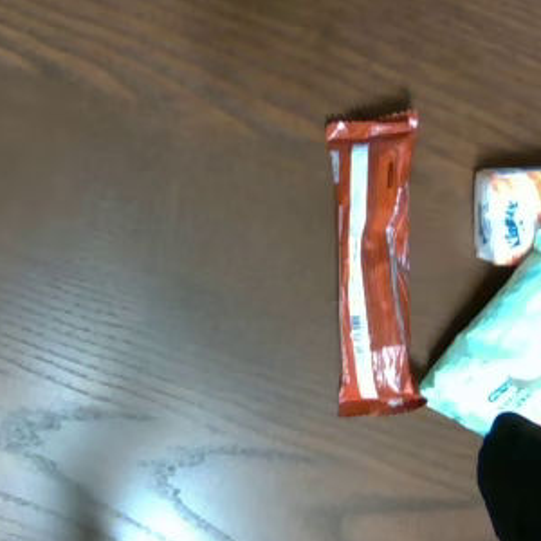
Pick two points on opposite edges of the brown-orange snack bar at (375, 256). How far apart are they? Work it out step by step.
Physical size ≈ 17.9 cm
Edges: (372, 122), (379, 414)
Size in the image = sqrt((379 - 372)^2 + (414 - 122)^2) = 292 px
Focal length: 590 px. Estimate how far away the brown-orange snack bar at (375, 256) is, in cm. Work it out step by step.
Depth = focal length * physical size / size in the image = 590 * 17.9 / 292 = 36.2 cm
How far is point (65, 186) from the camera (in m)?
0.35
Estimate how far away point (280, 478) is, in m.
0.37
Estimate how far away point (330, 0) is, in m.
0.35
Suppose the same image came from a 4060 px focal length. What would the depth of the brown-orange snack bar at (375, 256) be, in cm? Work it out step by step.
Depth = focal length * physical size / size in the image = 4060 * 17.9 / 292 = 248.9 cm
